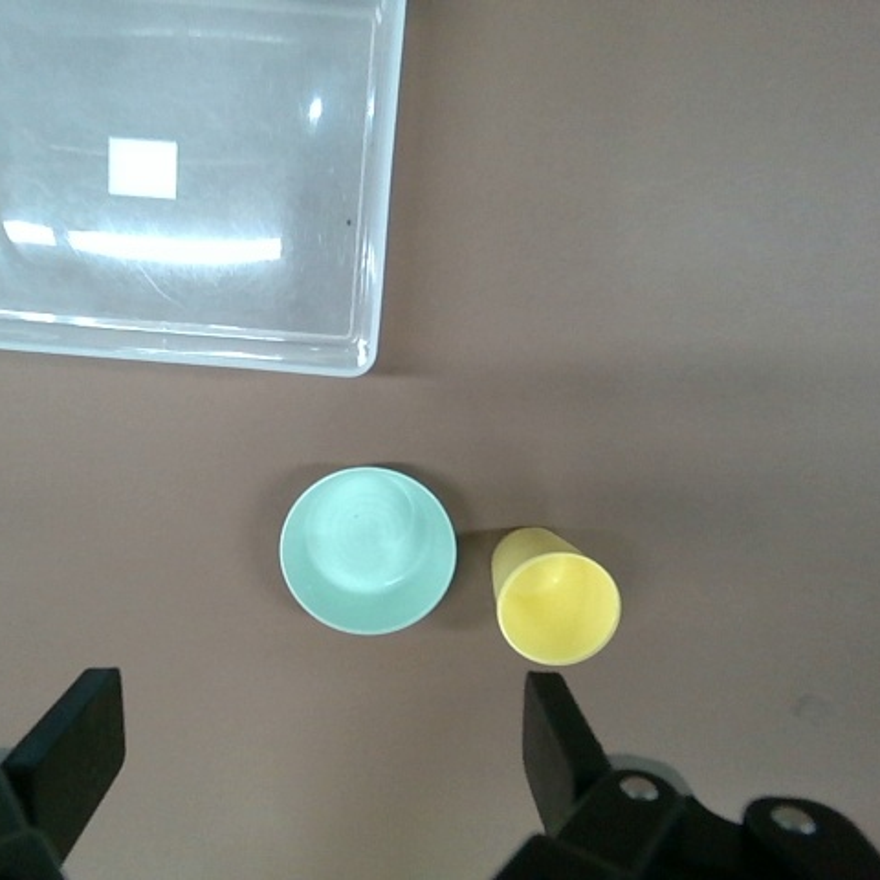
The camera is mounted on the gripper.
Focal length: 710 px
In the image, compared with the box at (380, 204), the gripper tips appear lower.
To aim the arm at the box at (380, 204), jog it 1.7cm to the right and 17.6cm up.
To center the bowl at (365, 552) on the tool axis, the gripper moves 0.9cm to the right and 4.7cm down.
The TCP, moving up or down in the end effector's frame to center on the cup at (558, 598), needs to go 6.9cm down.
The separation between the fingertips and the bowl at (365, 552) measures 36.4cm.
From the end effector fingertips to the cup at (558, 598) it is 35.5cm.
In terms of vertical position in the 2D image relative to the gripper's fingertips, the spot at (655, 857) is further down.
